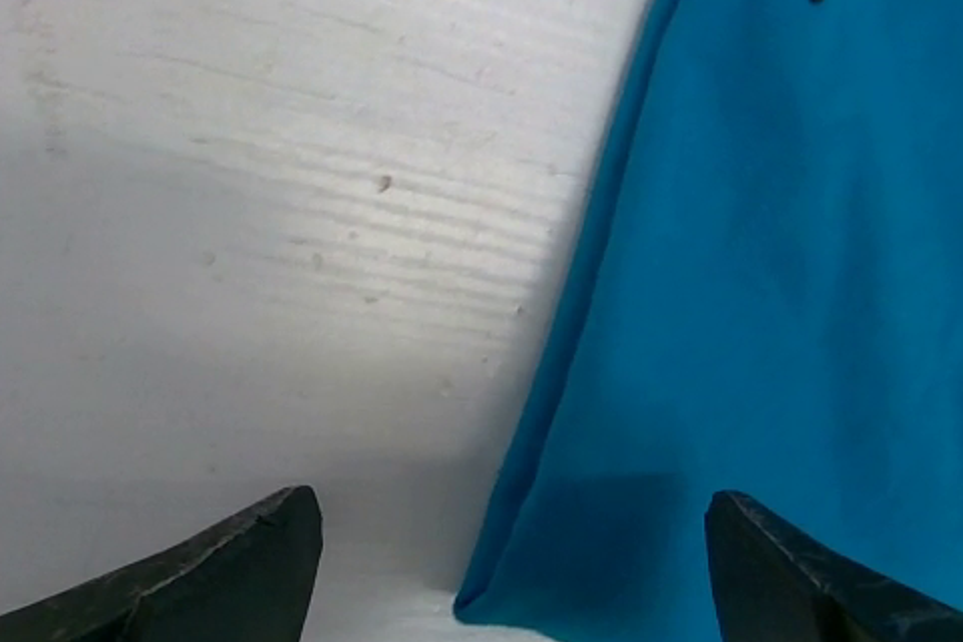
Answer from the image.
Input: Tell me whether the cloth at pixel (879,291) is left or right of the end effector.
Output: right
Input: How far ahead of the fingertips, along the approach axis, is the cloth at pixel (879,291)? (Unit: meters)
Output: 0.060 m
